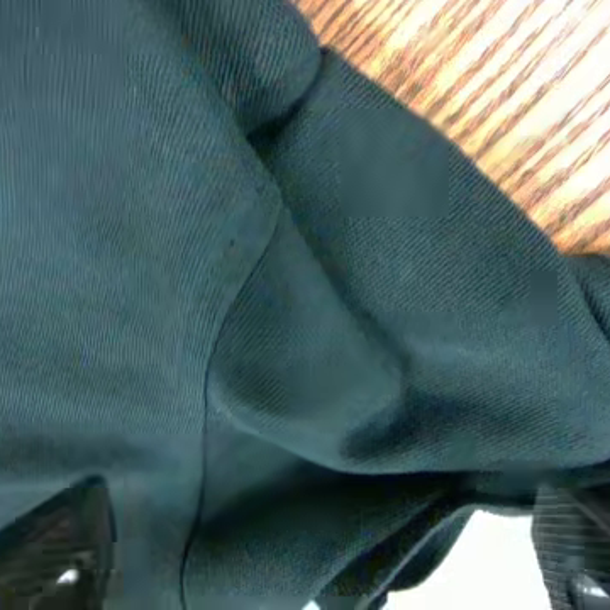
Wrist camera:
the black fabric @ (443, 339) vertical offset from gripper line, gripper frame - up: 1 centimetre
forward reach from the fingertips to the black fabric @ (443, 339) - 4 centimetres
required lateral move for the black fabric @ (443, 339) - right
